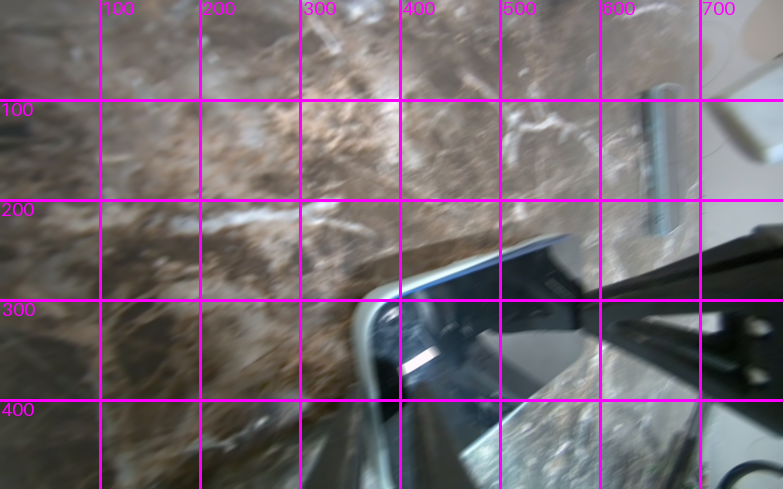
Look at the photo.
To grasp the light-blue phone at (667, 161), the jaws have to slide right.
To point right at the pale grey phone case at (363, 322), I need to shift 7 millimeters left and 25 millimeters up.
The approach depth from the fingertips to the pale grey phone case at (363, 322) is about 9 millimeters.
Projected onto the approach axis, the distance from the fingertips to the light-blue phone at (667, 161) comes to 235 millimeters.
